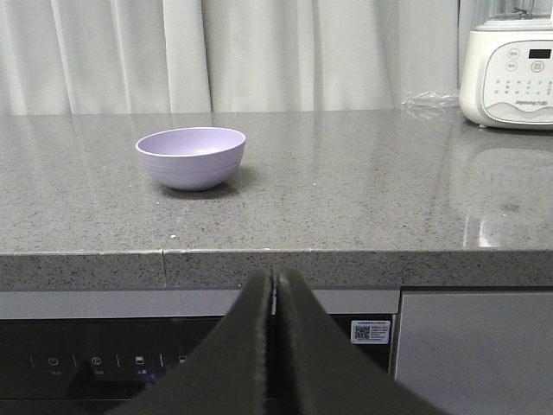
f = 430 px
### Left or right: where is the bowl relative to the jaws?
left

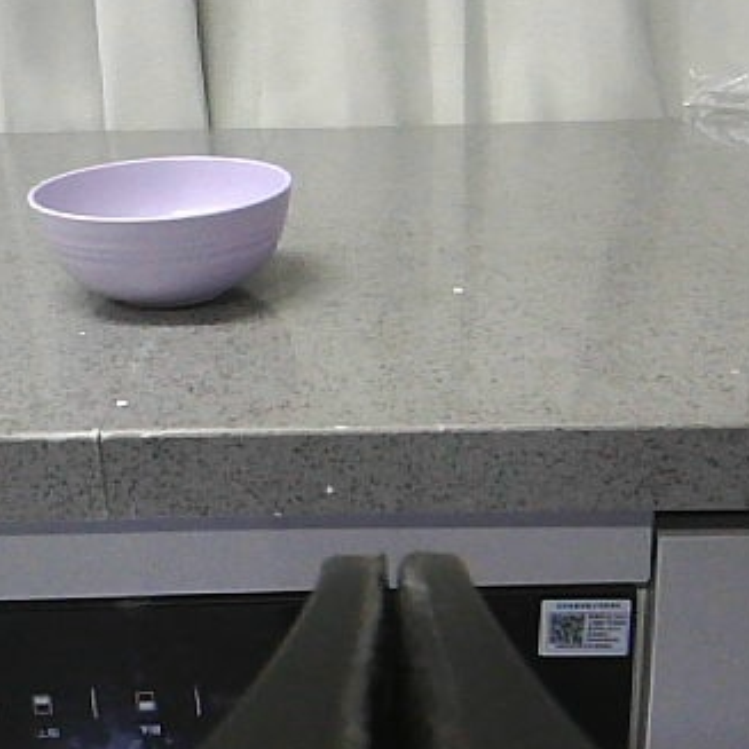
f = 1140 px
### Left or right: where is the bowl relative to the jaws?
left

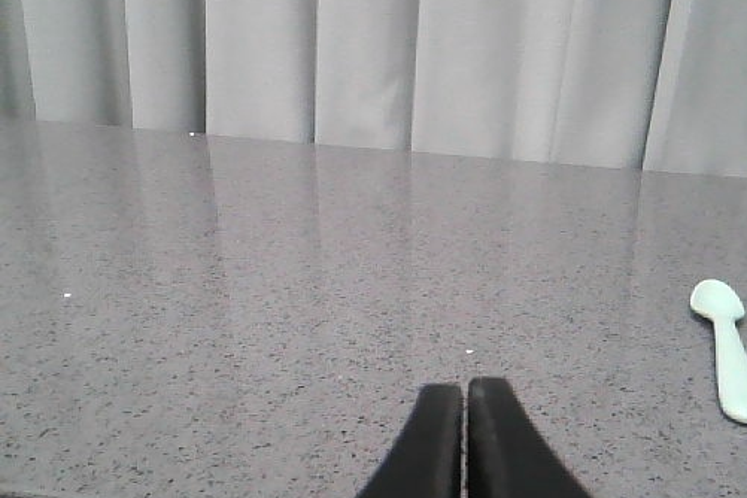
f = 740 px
### Left or right: where is the spoon relative to the jaws?
right

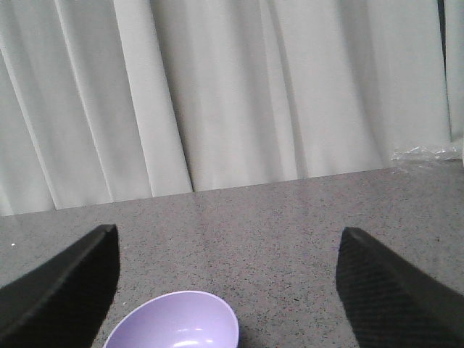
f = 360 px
### Left or right: where is the pale purple bowl relative to the jaws?
left

